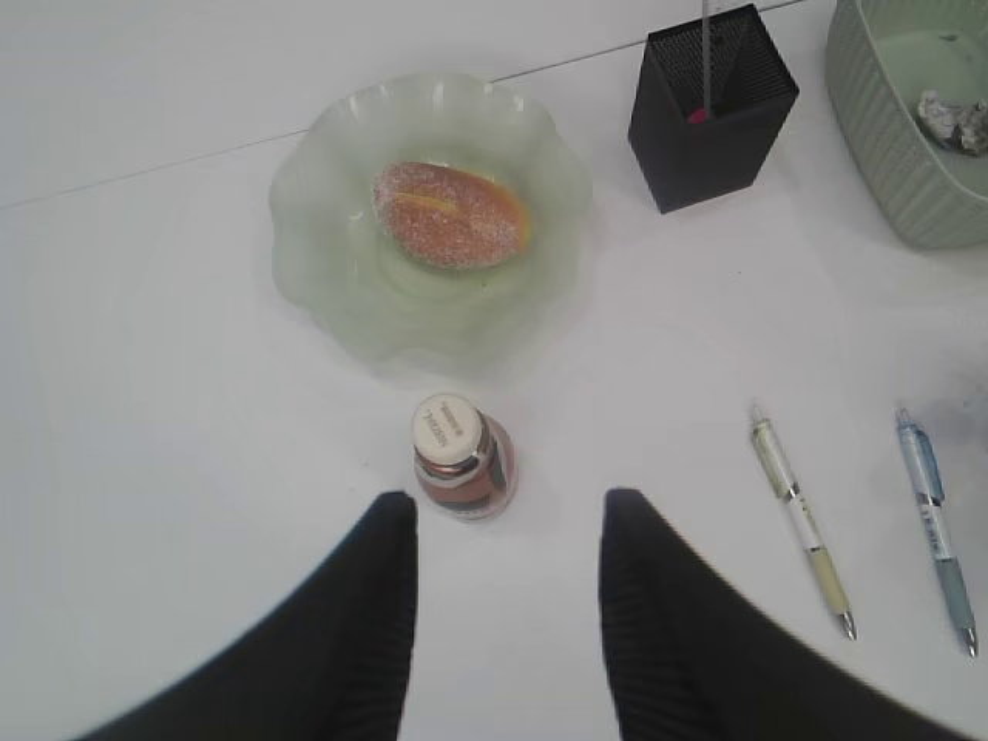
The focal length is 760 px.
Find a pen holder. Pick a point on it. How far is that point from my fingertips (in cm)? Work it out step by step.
Where the fingertips would meet: pixel (509, 545), depth ≈ 12.0 cm
Pen holder: pixel (701, 161), depth ≈ 49.9 cm
Forward = object depth − fingertip depth = 49.9 − 12.0 = 37.9 cm
Right of the fingertips ≈ 13.3 cm
Down from the fingertips ≈ -15.2 cm
Total distance = √(forward² + right² + down²) = √(37.9² + 13.3² + (-15.2)²) = 42.9 cm
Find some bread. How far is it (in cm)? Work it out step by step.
Position in the image: (454, 219)
Edges: (373, 200), (526, 238)
Span in the image = √((526 − 373)² + (238 − 200)²) = 158 px
Actual span ≈ 10.9 cm
Depth = focal length × actual span ÷ span in the image = 760 × 10.9 ÷ 158 = 52.4 cm
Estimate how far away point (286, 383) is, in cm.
53.3
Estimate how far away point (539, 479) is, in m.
0.501
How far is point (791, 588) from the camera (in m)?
0.470
